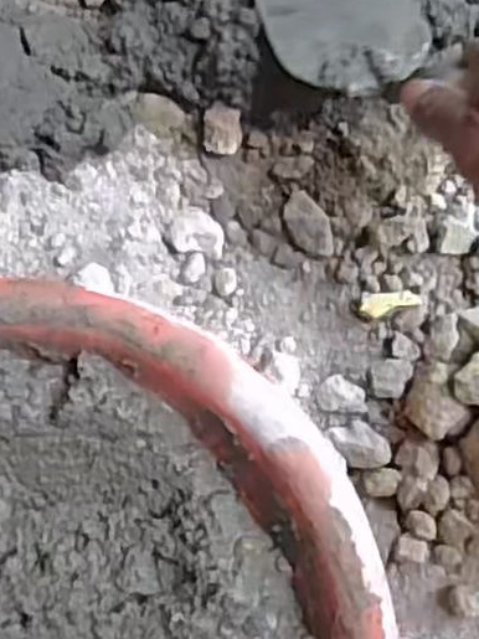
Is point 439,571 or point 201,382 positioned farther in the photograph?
point 439,571

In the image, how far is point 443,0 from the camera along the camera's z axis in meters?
0.52

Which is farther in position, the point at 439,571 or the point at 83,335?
the point at 439,571

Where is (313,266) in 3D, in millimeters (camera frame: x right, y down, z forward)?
(42, -31, 526)

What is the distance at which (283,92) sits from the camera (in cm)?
50.9

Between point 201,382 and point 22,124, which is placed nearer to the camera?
point 201,382

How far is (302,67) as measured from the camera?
18.71 inches

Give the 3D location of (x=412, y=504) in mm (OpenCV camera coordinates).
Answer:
(96, 103, 520)

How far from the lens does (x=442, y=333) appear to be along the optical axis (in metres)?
0.53

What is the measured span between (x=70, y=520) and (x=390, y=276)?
254 millimetres

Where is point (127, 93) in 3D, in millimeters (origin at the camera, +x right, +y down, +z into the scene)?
(-66, -133, 520)

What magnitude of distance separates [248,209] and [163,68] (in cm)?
9.5

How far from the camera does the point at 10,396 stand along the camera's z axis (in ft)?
1.13

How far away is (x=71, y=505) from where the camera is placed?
36.1 centimetres

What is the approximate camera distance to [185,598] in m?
0.34

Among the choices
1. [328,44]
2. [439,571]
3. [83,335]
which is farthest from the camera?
[439,571]

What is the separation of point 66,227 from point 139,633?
249 mm

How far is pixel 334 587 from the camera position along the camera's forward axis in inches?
13.11

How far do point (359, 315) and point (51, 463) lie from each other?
0.748 feet

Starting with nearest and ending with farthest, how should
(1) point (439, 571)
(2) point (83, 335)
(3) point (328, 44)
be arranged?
(2) point (83, 335) < (3) point (328, 44) < (1) point (439, 571)

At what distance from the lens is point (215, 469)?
1.212ft

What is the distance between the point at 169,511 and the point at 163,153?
248 millimetres

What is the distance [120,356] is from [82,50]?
236 millimetres
